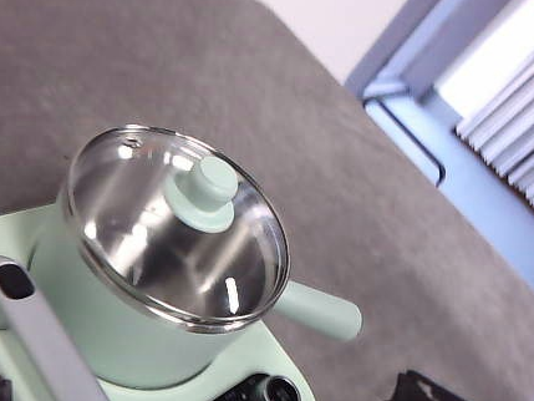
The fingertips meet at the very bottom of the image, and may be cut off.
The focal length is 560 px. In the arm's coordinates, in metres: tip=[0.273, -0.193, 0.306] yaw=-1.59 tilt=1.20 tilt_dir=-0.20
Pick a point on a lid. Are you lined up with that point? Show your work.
Lid: at (179, 231)
Spot straight below the gripper: below the picture
Offset right in the picture ≈ 0.033 m
Offset up in the picture ≈ 0.182 m
Picture right, in the arm's axes = (cos(yaw), sin(yaw)) = (cos(-1.59), sin(-1.59)) = (-0.019, -1.000)
Picture up, in the arm's axes = (-sin(yaw), cos(yaw)) = (1.000, -0.019)
Move = offset right × picture right + offset up × picture up = 0.033 × (-0.019, -1.000) + 0.182 × (1.000, -0.019) = (0.181, -0.036) m
Target = tip + move = (0.273, -0.193) + (0.181, -0.036) = (0.454, -0.229) m
Distance to move = √(0.181² + (-0.036)²) = 0.185 m
Lined up (within 0.02 m)? 0.185 ≥ 0.02, so no
